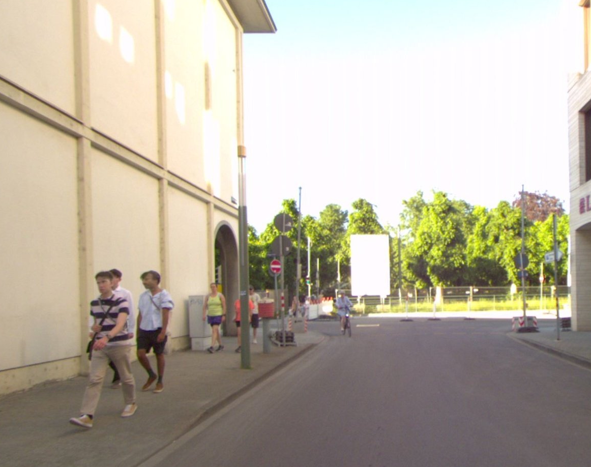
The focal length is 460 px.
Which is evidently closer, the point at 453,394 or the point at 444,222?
the point at 453,394

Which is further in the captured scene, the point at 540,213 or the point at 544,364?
the point at 540,213

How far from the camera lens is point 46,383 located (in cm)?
807

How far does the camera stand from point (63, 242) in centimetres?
880

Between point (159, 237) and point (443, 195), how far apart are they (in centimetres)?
3364

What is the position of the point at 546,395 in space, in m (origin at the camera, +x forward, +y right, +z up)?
(6.66, 4.13, -2.63)

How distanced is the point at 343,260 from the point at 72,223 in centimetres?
3291

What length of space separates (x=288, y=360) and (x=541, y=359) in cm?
653

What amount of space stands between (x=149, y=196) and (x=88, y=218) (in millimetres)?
2238

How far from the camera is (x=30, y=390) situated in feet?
25.5

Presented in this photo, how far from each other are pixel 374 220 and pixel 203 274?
30.0 m

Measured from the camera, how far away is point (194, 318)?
12.5 metres

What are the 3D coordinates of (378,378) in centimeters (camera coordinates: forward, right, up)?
(877, 166, -285)

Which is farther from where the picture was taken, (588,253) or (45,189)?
(588,253)

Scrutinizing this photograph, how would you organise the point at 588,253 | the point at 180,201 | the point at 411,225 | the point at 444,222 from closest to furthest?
1. the point at 180,201
2. the point at 588,253
3. the point at 444,222
4. the point at 411,225

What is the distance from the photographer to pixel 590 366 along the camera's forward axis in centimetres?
851

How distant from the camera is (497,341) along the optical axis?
14285mm

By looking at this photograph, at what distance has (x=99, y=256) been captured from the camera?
381 inches

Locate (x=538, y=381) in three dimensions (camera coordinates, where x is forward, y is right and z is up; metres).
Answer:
(7.83, 4.66, -2.79)

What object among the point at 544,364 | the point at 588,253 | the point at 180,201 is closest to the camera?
the point at 544,364

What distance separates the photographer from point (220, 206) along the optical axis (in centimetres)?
1538

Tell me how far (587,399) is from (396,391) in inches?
124

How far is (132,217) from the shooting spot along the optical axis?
10811mm
